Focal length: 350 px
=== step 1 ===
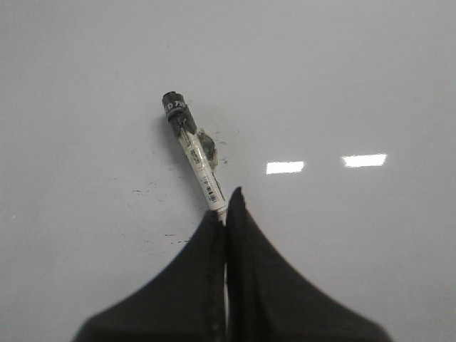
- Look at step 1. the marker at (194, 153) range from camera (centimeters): 30.7
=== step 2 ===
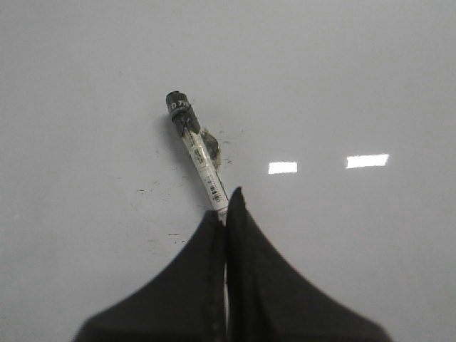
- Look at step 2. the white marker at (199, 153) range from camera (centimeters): 30.0
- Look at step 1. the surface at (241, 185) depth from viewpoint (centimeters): 32.5
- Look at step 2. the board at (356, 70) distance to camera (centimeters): 33.2
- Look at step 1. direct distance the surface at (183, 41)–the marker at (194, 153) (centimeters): 11.5
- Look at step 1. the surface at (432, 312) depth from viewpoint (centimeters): 30.3
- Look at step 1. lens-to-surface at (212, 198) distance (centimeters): 30.7
